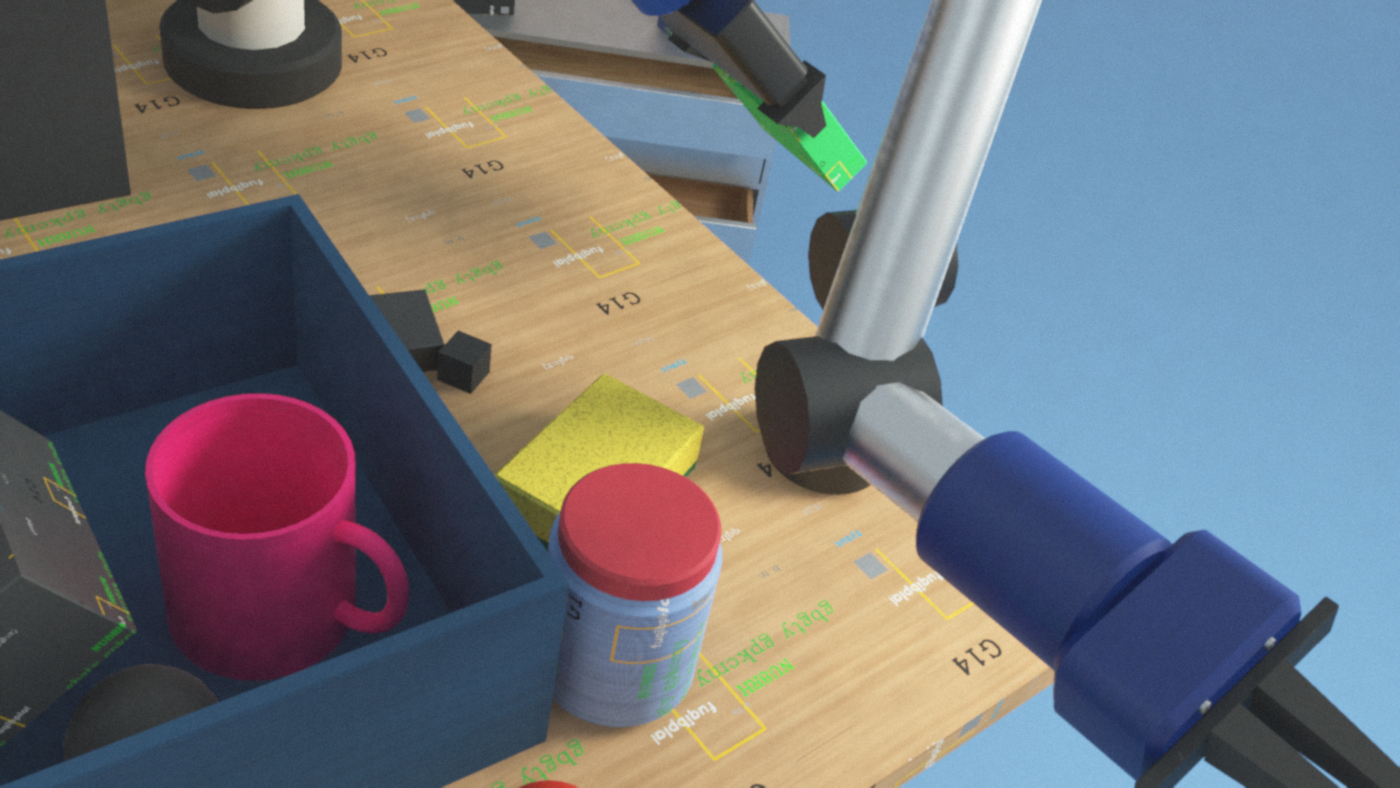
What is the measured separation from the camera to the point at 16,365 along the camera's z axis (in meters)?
0.76

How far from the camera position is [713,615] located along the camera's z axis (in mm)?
784

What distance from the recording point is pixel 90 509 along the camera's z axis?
767mm

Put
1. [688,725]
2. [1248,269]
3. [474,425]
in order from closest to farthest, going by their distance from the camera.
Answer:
[688,725] < [474,425] < [1248,269]

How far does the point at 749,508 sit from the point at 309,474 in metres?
0.25

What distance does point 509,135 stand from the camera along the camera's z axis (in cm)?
108.0

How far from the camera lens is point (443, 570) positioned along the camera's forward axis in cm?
74.5

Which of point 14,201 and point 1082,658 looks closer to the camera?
point 1082,658

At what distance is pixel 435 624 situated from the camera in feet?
1.98

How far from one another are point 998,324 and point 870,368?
6.437 feet

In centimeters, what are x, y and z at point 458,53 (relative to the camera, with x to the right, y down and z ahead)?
(-18.9, -26.7, 115.1)

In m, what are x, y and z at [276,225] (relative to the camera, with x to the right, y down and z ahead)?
(-0.228, -0.091, 0.793)

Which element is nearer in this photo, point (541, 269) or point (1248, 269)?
point (541, 269)

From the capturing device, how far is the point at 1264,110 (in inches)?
126.31

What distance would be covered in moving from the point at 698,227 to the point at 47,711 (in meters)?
0.54

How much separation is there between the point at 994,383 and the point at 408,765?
185.0 centimetres

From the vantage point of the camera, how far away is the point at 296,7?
41.39 inches
